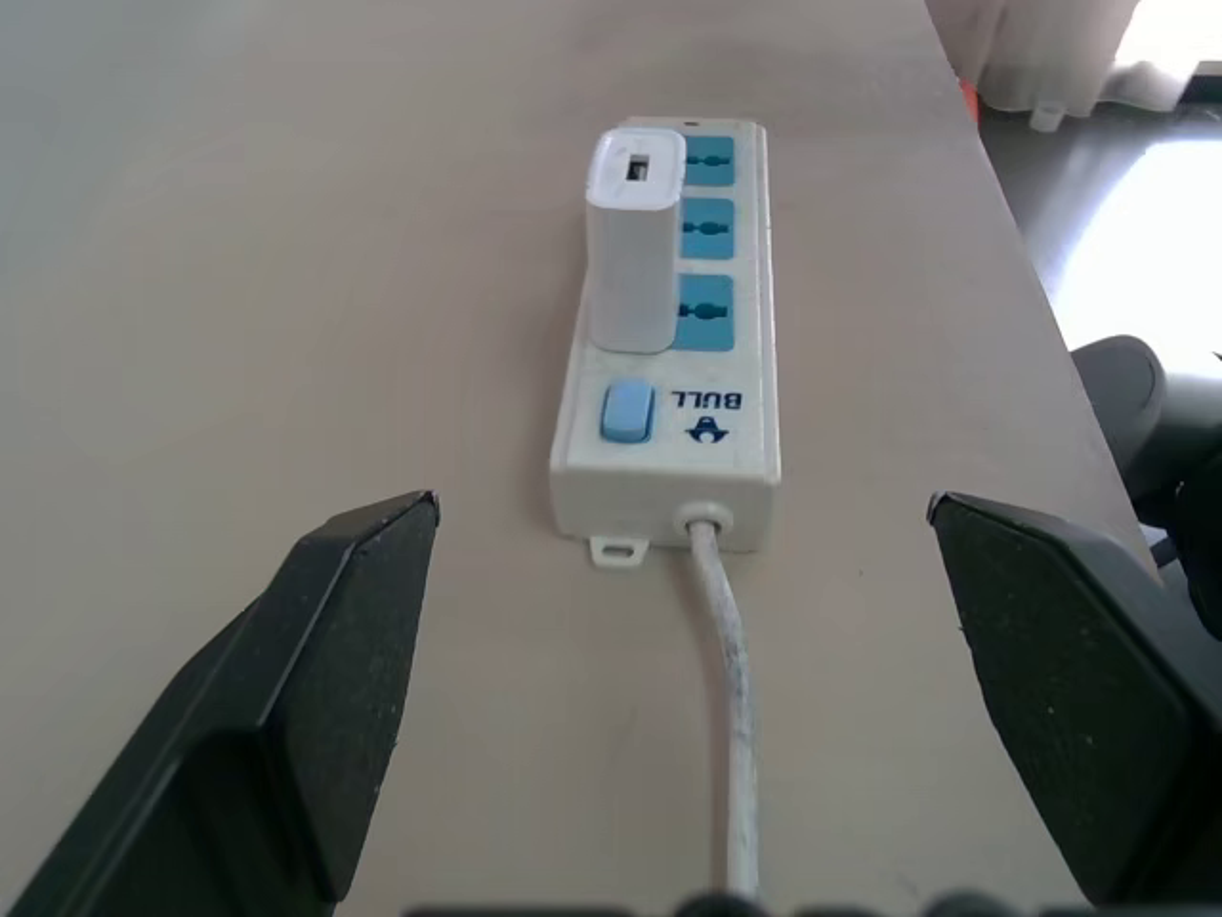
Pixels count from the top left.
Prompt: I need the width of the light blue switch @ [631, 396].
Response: 12 mm

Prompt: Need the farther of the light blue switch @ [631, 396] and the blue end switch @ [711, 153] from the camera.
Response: the blue end switch

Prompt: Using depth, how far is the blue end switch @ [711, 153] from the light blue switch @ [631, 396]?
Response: 112 mm

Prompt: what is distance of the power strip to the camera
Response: 185 mm

